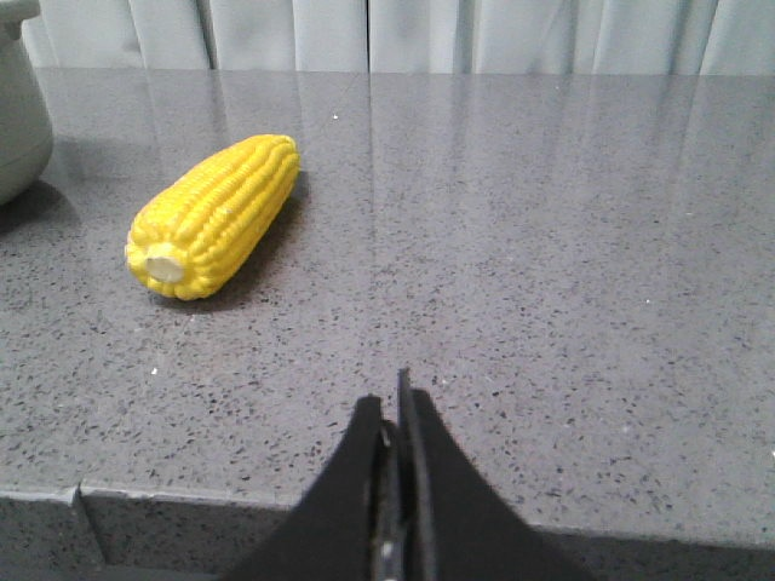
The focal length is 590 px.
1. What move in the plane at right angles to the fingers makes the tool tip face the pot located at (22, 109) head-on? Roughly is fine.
Left 219mm and up 39mm
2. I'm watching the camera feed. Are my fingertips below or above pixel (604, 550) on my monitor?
Above
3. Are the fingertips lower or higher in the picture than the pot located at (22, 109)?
Lower
